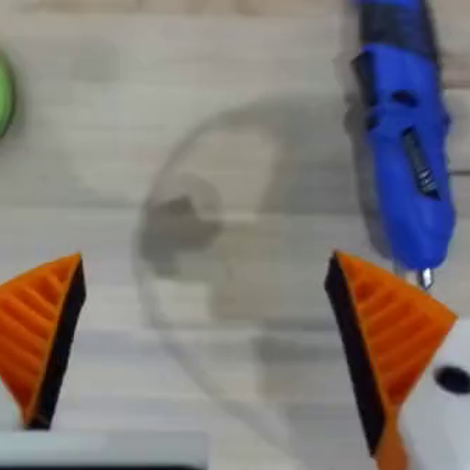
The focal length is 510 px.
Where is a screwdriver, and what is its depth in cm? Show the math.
Location: (396, 69)
Opposite edges: (372, 148), (447, 135)
Size in pixels = √((447 − 372)² + (148 − 135)²) = 76 px
Physical size ≈ 4.8 cm
Depth = focal length × physical size ÷ size in pixels = 510 × 4.8 ÷ 76 = 32.2 cm
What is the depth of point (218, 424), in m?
0.411
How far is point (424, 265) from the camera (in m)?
0.348
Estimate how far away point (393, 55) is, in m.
0.329
